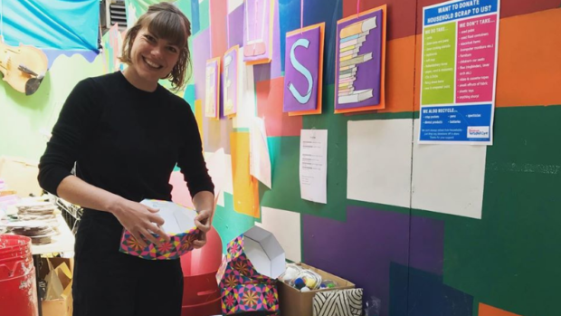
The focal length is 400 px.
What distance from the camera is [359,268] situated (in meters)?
1.51

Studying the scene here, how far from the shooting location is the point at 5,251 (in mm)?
1508

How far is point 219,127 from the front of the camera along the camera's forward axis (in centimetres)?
259

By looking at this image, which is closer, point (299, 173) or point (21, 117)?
point (299, 173)

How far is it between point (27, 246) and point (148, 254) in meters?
0.85

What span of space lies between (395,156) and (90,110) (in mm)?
935

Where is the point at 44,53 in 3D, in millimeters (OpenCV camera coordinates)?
(-2829, -1249, 4833)

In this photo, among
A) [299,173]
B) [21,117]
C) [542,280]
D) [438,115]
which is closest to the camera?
[542,280]

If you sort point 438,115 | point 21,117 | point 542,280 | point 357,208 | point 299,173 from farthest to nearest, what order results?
point 21,117
point 299,173
point 357,208
point 438,115
point 542,280

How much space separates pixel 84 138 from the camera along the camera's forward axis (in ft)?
3.48

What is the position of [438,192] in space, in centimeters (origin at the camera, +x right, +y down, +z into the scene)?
(48, 10, 122)

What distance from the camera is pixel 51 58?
4907 mm

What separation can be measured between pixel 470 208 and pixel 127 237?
0.94 metres

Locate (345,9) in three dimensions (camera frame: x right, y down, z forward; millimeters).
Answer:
(240, -551, 1495)

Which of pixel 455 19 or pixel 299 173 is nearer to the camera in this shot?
pixel 455 19

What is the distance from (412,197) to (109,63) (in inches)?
181

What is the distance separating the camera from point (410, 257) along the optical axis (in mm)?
1320

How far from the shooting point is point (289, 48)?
1771 millimetres

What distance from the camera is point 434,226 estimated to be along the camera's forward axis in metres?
1.24

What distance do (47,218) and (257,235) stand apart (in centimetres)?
165

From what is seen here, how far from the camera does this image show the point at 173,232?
1.06m

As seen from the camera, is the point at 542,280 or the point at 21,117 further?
the point at 21,117

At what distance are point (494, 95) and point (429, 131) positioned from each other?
21 cm
